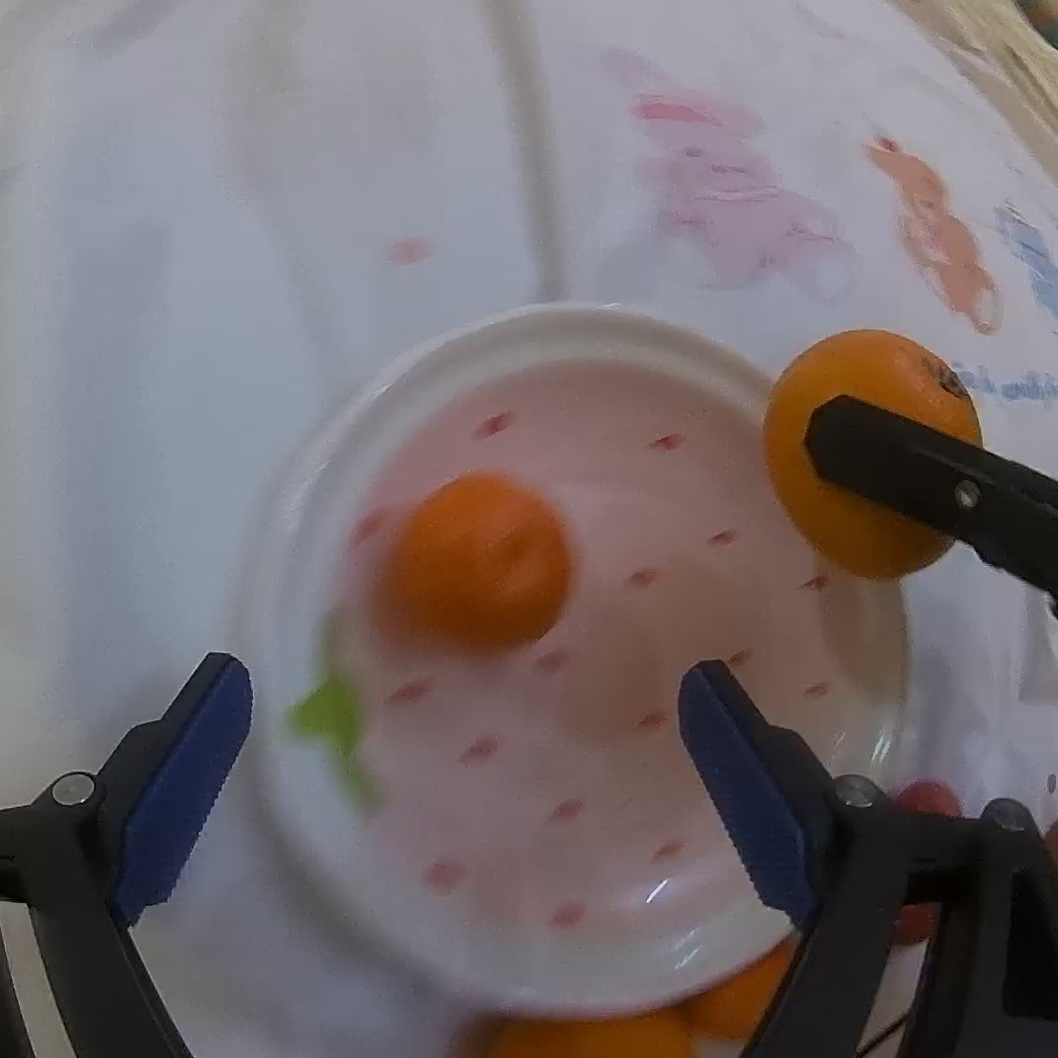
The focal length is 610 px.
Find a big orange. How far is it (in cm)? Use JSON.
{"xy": [478, 574], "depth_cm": 13.6}
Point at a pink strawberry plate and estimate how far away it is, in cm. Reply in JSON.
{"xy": [511, 819], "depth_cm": 14.9}
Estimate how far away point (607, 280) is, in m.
0.197
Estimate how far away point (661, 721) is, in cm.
16.7
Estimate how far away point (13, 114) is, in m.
0.130
